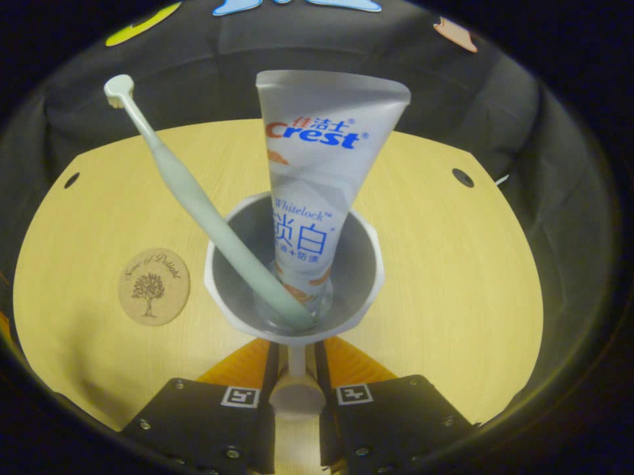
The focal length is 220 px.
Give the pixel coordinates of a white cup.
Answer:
(365, 290)

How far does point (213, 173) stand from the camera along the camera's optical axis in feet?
0.839

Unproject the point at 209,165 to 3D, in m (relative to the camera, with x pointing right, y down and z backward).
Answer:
(-0.145, -0.118, -0.263)

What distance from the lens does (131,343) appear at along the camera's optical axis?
0.122 metres

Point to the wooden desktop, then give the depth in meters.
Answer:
(452, 264), 0.230 meters

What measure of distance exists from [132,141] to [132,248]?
352mm

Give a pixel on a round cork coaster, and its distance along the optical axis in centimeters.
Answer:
[154, 286], 15.7 centimeters

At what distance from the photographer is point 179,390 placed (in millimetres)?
50

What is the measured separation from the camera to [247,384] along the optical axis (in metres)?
0.066

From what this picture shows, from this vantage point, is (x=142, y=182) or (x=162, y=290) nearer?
(x=162, y=290)

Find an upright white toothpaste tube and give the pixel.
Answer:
(327,165)

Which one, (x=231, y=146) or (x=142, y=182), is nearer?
(x=142, y=182)

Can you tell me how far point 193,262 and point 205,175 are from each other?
14.3cm

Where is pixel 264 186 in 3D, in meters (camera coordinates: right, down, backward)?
(-0.062, -0.072, -0.255)

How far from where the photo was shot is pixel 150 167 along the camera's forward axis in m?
0.251

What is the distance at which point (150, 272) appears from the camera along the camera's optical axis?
16.4cm

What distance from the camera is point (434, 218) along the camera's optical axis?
268 millimetres

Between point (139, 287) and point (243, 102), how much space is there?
479 mm

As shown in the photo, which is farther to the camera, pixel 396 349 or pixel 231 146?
pixel 231 146

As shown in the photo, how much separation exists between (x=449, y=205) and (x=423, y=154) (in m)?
0.155

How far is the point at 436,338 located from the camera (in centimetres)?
17.7

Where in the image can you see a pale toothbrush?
(188, 191)
